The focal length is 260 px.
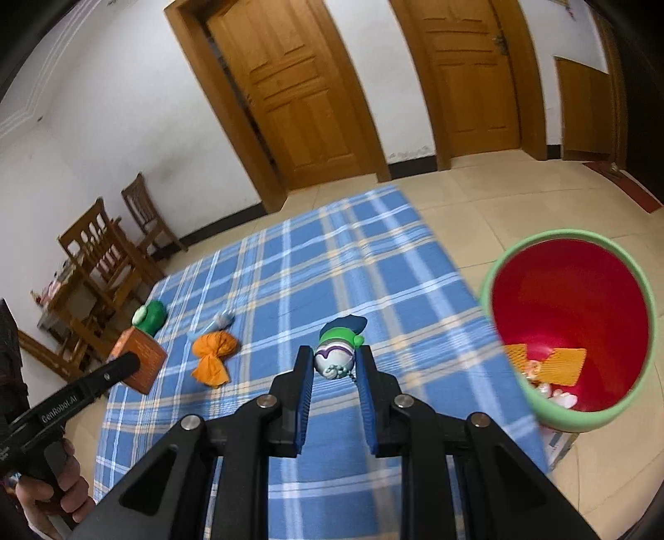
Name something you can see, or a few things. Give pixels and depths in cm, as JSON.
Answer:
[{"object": "orange crumpled wrapper", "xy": [214, 357], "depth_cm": 24.6}]

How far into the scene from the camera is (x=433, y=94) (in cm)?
116.7

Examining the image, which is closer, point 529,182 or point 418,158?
point 529,182

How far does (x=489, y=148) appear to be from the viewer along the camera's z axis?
1.54 m

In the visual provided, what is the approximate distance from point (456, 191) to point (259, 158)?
1433 millimetres

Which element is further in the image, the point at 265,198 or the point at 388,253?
the point at 265,198

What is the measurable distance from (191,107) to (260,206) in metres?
1.00

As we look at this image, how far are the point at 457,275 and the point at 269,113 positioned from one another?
2032 mm

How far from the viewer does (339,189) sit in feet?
5.95

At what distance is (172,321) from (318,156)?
1.85m

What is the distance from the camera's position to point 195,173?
167.8 centimetres

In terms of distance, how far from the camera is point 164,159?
1554mm

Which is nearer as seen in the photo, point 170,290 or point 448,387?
point 448,387

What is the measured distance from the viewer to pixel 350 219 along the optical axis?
0.37 m

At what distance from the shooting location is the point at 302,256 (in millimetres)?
342

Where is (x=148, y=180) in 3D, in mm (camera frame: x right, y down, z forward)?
(-1645, -964, 1674)

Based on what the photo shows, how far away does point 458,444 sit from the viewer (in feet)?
0.20

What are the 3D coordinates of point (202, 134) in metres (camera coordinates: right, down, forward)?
(-0.961, -1.132, 1.440)
